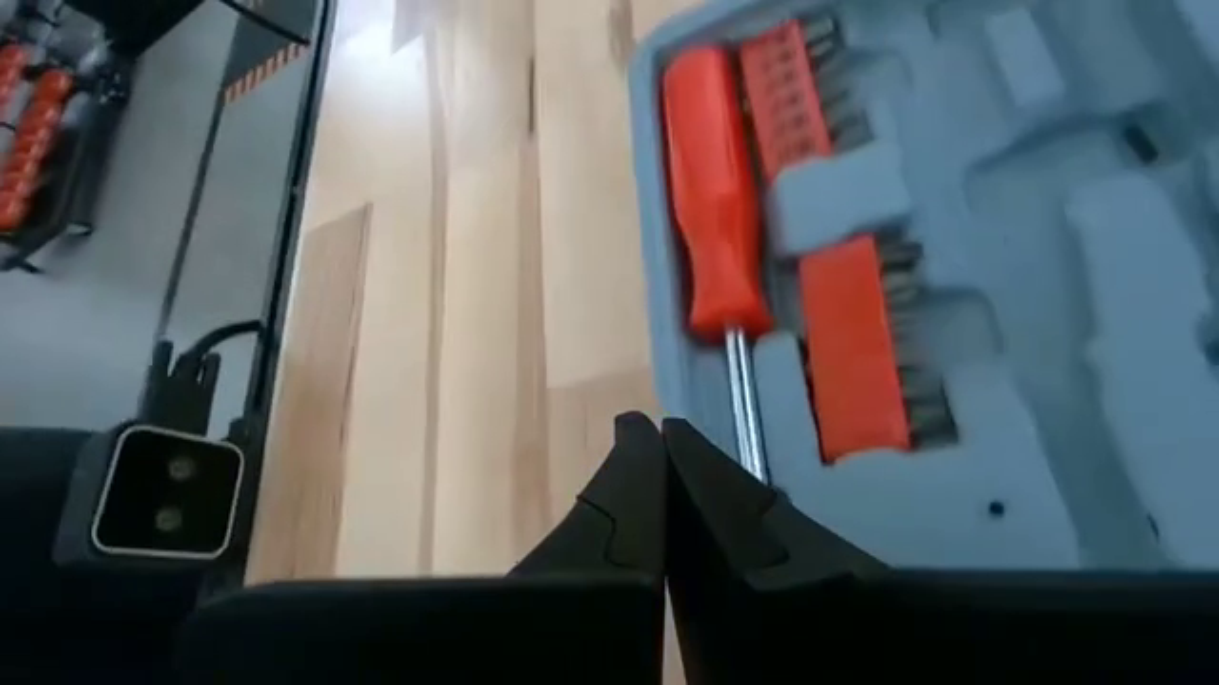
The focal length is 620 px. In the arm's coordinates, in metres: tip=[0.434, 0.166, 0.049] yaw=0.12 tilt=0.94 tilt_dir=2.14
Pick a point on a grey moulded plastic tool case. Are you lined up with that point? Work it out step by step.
Grey moulded plastic tool case: at (1035, 164)
Spot straight below the gripper: (754, 501)
Offset right in the image ≈ 0.073 m
Offset up in the image ≈ 0.060 m
Image right, in the arm's axes = (cos(yaw), sin(yaw)) = (cos(0.12), sin(0.12)) = (0.993, 0.120)
Image up, in the arm's axes = (-sin(yaw), cos(yaw)) = (-0.120, 0.993)
Move = offset right · image right + offset up · image up = 0.073 · (0.993, 0.120) + 0.060 · (-0.120, 0.993) = (0.065, 0.068) m
Goal = tip + move = (0.434, 0.166) + (0.065, 0.068) = (0.499, 0.234) m
Distance to move = √(0.065² + 0.068²) = 0.094 m
Lined up (within 0.02 m)? 0.094 ≥ 0.02, so no
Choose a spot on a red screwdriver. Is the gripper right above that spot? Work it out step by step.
Red screwdriver: at (713, 187)
Spot straight below the gripper: (754, 501)
Offset right in the image ≈ 0.007 m (as if seen from straight overhead; perspective puts the point's pixel left of the landing spot)
Offset up in the image ≈ 0.072 m
Image right, in the arm's axes = (cos(yaw), sin(yaw)) = (cos(0.12), sin(0.12)) = (0.993, 0.120)
Image up, in the arm's axes = (-sin(yaw), cos(yaw)) = (-0.120, 0.993)
Move = offset right · image right + offset up · image up = 0.007 · (0.993, 0.120) + 0.072 · (-0.120, 0.993) = (-0.002, 0.072) m
Goal = tip + move = (0.434, 0.166) + (-0.002, 0.072) = (0.432, 0.238) m
Distance to move = √((-0.002)² + 0.072²) = 0.072 m
Lined up (within 0.02 m)? 0.072 ≥ 0.02, so no
